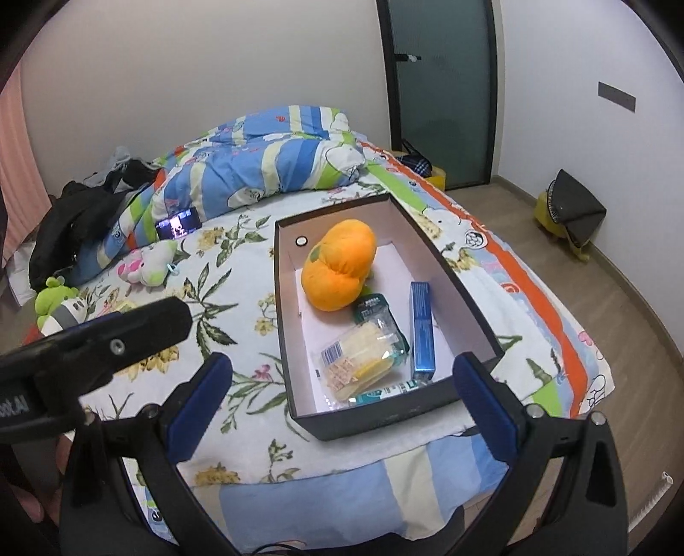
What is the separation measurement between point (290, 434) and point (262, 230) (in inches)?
19.19

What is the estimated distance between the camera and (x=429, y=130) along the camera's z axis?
1403mm

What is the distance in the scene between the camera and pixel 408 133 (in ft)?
4.555

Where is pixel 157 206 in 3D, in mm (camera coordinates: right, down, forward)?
(-580, -223, 644)

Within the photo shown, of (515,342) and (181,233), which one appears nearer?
(515,342)

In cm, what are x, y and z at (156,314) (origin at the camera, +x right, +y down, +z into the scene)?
(-6.7, 1.3, 7.6)

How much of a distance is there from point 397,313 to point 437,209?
1.103 feet

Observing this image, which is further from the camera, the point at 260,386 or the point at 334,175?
the point at 334,175

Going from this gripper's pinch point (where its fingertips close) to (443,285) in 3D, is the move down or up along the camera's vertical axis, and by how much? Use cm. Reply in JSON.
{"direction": "up", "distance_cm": 2.7}

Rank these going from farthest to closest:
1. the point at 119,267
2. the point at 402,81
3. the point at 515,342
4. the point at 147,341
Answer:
the point at 402,81
the point at 119,267
the point at 515,342
the point at 147,341

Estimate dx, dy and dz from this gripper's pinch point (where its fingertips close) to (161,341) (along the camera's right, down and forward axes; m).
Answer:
(-0.068, -0.014, -0.052)

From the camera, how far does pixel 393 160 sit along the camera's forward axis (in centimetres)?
91.5

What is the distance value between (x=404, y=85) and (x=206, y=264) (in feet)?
4.568

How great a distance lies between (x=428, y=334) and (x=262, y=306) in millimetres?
279

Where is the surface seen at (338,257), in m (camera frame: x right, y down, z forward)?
(-0.007, -0.028, 0.341)

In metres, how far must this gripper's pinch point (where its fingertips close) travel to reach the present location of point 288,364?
0.134

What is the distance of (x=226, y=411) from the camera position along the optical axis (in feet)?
0.998

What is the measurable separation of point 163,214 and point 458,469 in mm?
921

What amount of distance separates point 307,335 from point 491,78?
1967 mm

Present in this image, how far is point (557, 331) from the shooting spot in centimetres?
32.3

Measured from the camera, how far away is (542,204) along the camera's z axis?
3.915 feet

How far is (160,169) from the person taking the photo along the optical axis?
765 millimetres

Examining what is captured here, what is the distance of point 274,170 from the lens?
64.8cm

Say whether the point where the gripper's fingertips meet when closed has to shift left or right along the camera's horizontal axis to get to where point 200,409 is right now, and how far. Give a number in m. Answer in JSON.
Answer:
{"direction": "left", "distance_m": 0.056}

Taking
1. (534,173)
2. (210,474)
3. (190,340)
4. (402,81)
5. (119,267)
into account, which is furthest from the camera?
(534,173)

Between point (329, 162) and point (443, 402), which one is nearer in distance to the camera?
point (443, 402)

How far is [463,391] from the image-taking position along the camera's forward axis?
9.8 cm
